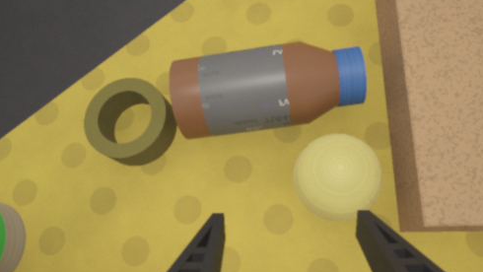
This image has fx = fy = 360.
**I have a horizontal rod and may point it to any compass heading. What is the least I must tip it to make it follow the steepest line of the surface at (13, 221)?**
90°

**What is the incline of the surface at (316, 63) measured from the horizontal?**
25°

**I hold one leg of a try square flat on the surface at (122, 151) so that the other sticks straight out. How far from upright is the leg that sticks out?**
0°

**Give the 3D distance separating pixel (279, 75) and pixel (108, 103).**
11 centimetres

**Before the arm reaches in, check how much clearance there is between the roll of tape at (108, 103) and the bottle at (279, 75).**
1 centimetre

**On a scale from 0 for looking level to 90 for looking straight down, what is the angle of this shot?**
69°

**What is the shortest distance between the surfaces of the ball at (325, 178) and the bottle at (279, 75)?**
1 centimetre

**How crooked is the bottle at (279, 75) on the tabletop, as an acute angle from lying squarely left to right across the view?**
5°

